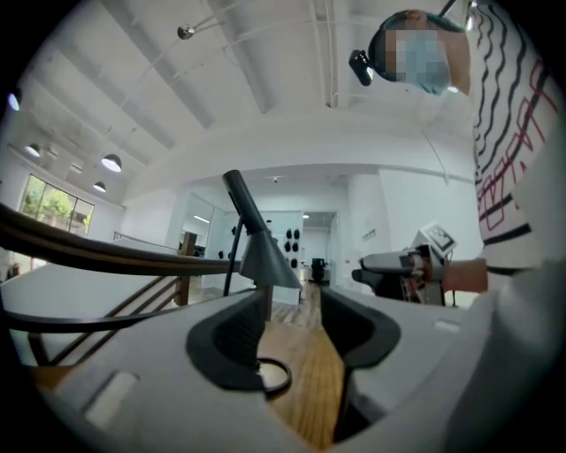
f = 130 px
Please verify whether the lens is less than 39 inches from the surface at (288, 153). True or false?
False.

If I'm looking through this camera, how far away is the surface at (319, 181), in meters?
Roughly 3.868 meters.

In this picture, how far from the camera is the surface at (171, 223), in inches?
Roughly 93.5 inches.

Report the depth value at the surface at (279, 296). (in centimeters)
Roughly 320.7 centimeters.

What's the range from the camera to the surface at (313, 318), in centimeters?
Roughly 241.8 centimeters.

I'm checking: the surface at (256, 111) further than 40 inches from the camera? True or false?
True.

